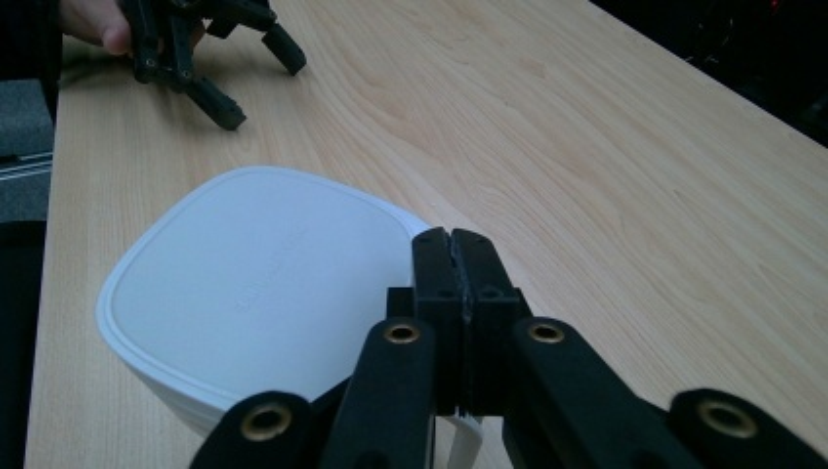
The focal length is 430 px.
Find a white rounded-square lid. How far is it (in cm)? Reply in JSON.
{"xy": [243, 298], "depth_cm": 12.2}
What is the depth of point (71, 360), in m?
0.211
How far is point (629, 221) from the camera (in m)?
0.303
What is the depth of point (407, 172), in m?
0.317
